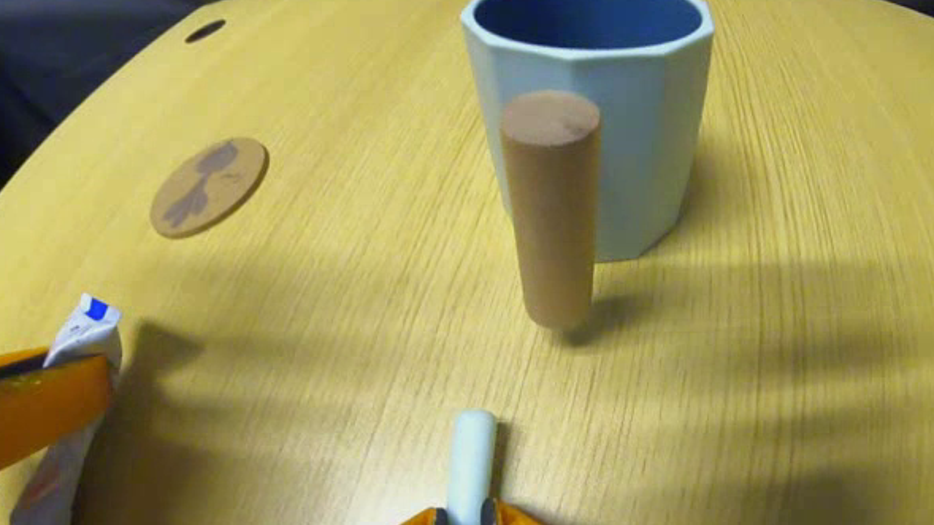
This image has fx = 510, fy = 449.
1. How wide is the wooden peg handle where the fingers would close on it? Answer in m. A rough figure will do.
~0.02 meters.
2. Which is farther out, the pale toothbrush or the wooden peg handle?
The pale toothbrush.
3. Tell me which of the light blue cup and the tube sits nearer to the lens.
The light blue cup.
